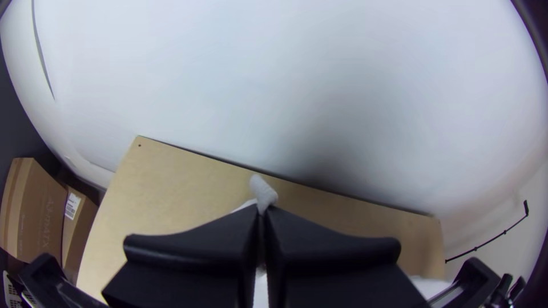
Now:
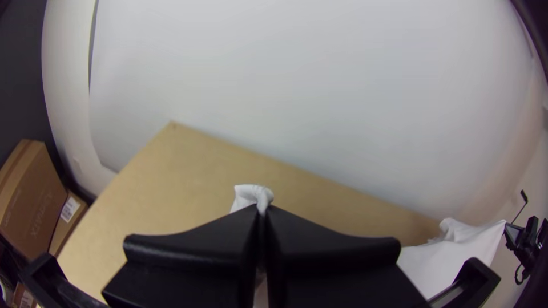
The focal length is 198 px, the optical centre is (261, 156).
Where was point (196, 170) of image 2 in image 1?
[164, 208]
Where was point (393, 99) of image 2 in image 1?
[414, 116]
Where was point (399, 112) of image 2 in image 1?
[417, 129]
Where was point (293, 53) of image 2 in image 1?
[269, 56]
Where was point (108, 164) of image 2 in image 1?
[94, 163]
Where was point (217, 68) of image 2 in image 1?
[166, 81]
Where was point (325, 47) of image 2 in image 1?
[322, 44]
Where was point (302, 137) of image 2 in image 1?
[288, 151]
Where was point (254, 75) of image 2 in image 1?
[215, 86]
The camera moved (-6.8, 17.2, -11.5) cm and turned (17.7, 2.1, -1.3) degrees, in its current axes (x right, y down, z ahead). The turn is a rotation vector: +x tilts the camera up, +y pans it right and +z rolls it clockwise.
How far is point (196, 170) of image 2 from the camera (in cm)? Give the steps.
Same point in image 1: (164, 208)
Lens distortion: too large to triangulate
Estimated depth ≈ 41.8 cm
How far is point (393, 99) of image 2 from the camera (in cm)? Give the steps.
Same point in image 1: (414, 116)
Lens distortion: too large to triangulate
Estimated depth ≈ 41.8 cm
